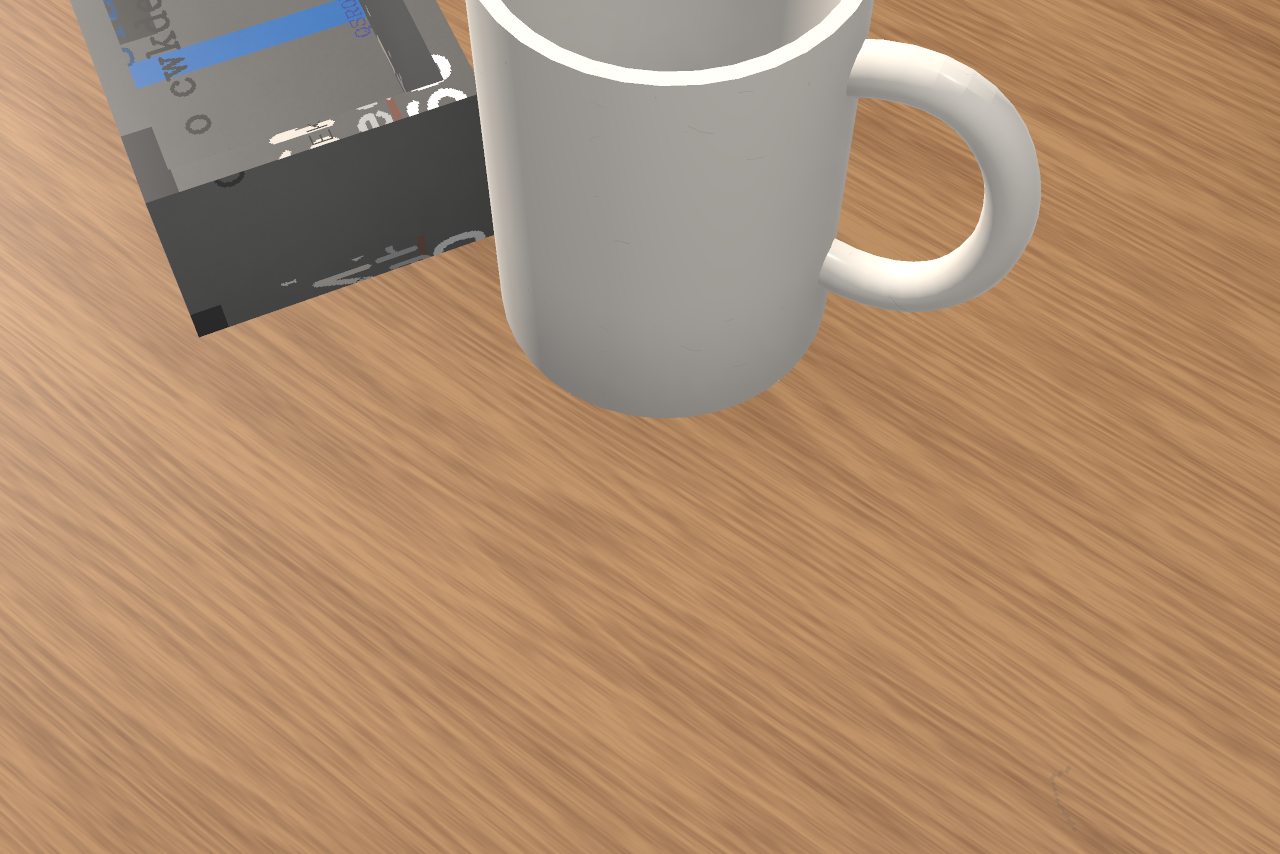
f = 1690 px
The point at (1163, 841) closer than 10cm to the lens?
a) Yes
b) No

b

The mug near (710, 186) closer than 40cm to the lens?
a) No
b) Yes

b

The point at (1053, 58) closer than 78cm to the lens?
a) No
b) Yes

b

The point at (586, 21) closer than 80cm to the lens?
a) No
b) Yes

b

